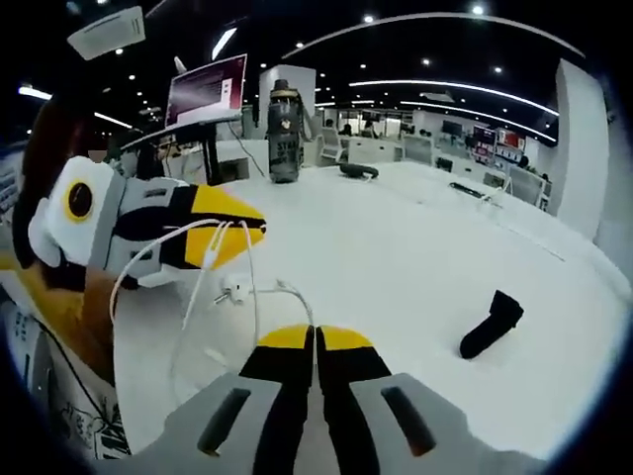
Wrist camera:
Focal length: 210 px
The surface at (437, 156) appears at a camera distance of 2059 millimetres.
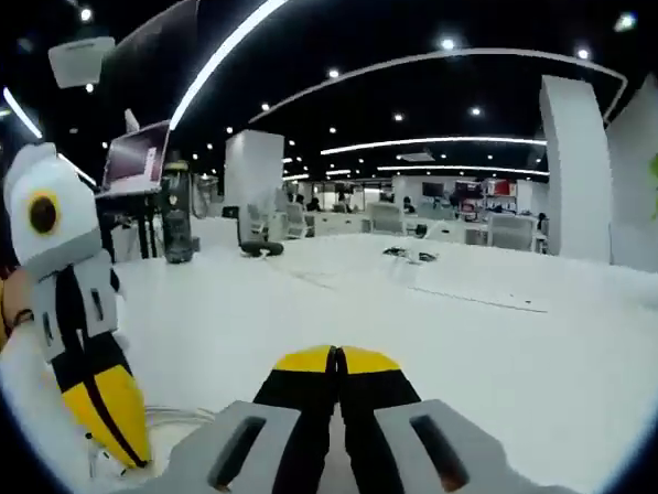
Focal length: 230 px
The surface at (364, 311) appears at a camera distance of 269 millimetres.
